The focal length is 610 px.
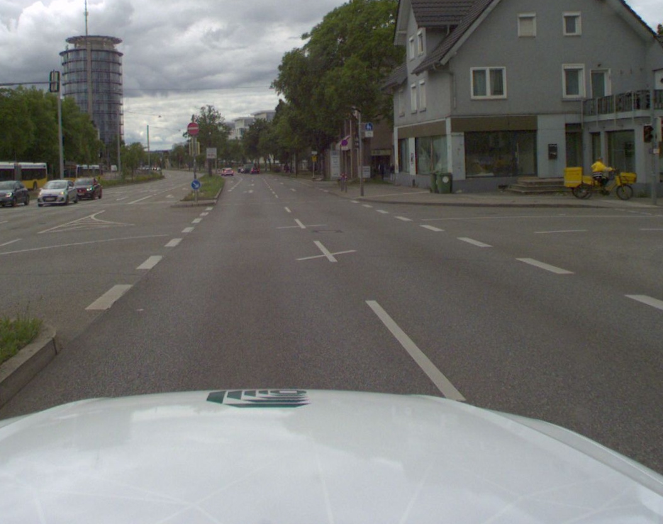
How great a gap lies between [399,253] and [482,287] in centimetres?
311

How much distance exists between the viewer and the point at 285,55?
4511cm

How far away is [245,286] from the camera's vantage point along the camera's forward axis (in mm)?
8010

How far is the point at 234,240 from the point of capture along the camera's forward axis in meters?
13.5

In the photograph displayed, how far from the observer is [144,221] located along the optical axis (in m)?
19.5

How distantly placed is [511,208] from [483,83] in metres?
9.26

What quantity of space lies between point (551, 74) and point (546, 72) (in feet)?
0.73

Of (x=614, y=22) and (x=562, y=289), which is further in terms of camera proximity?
(x=614, y=22)

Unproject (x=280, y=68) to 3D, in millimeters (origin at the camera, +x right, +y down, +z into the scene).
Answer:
(-4157, -15206, 47090)

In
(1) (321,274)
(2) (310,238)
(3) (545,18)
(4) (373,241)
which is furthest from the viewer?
(3) (545,18)

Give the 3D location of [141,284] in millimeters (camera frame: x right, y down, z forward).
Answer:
(-2612, 295, 8166)

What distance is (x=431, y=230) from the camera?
15.1 meters

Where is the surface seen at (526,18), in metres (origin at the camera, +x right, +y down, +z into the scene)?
(9.03, -11.34, 28.72)

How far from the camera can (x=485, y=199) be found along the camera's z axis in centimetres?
2447

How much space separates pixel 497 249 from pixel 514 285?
142 inches

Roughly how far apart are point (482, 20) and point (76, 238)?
21.5 metres

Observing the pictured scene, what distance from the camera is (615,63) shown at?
2958cm

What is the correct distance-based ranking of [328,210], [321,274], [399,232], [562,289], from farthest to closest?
[328,210]
[399,232]
[321,274]
[562,289]

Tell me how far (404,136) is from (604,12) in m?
12.5

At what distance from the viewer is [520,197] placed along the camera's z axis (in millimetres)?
25497

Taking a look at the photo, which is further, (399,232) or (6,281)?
(399,232)

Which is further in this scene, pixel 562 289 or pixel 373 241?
pixel 373 241

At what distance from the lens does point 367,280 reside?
845 cm
